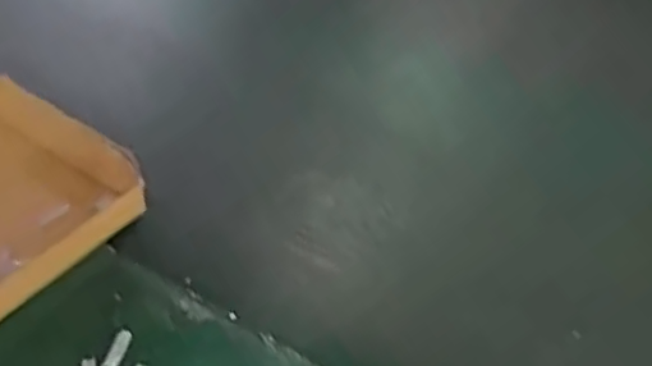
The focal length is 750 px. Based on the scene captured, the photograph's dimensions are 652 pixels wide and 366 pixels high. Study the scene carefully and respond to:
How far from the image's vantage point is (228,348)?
1.608 ft

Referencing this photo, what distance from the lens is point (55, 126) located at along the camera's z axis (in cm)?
61.7

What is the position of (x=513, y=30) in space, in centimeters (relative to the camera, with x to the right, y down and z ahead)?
(27.3, -22.5, 121.2)

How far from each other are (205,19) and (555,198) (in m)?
0.731

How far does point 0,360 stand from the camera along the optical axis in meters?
0.469

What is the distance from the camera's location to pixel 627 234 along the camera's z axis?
126.6 cm

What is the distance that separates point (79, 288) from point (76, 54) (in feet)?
3.644

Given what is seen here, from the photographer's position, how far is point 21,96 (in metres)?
0.633

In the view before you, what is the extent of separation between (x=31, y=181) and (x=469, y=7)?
2.623 feet

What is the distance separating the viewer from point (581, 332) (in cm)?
130.8

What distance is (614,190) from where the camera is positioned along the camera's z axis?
1.261 meters

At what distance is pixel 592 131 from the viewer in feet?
4.076

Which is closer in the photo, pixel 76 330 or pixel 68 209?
pixel 76 330

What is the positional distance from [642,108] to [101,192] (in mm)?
903

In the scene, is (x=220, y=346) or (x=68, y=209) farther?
(x=68, y=209)

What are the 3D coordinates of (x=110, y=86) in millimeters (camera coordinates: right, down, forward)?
(-463, -207, 1588)

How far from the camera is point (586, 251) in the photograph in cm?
129.4

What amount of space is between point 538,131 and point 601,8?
7.94 inches

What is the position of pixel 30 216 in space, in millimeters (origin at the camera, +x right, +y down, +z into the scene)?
(-233, 26, 566)

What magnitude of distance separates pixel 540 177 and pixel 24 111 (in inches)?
35.31
